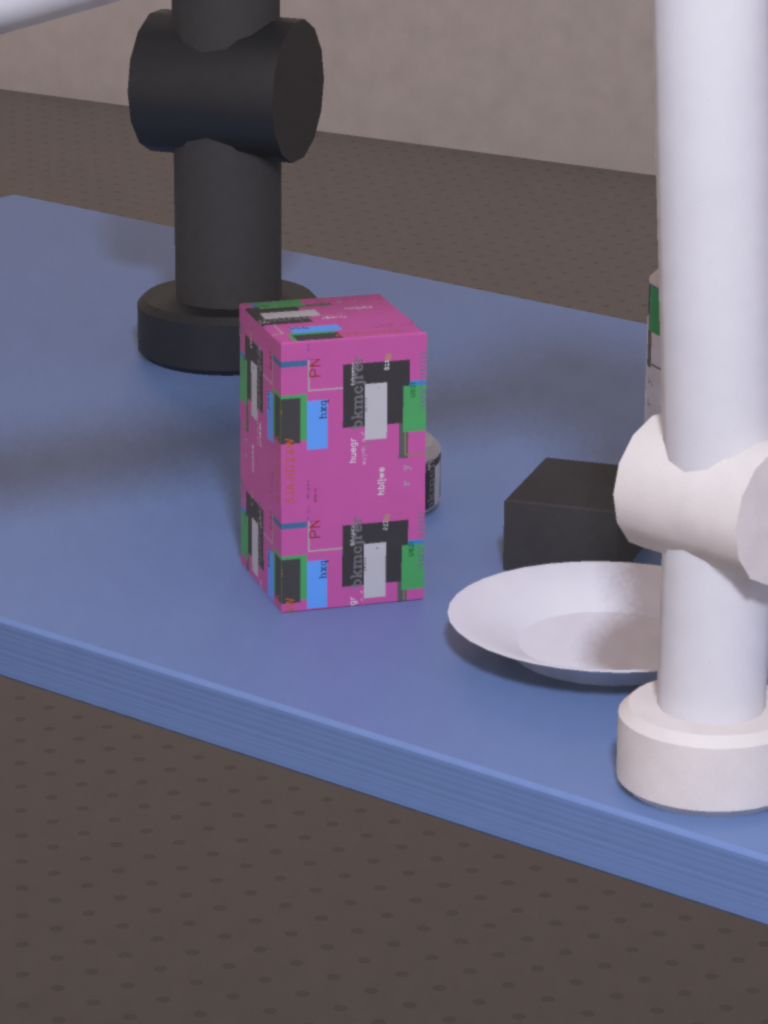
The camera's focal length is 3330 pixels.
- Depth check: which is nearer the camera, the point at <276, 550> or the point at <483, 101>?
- The point at <276, 550>, by the look of it.
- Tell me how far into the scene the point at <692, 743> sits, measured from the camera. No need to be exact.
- 132 centimeters from the camera.
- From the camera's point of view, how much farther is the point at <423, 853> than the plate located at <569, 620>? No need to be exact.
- 135 centimeters, approximately.
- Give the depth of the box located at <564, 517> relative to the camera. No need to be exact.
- About 160 centimeters from the camera.
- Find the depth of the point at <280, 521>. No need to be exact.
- Estimated at 154 centimeters.
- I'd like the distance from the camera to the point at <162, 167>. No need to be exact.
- The camera is 548 centimeters from the point at <162, 167>.
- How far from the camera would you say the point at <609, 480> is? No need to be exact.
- It's about 163 centimeters away.
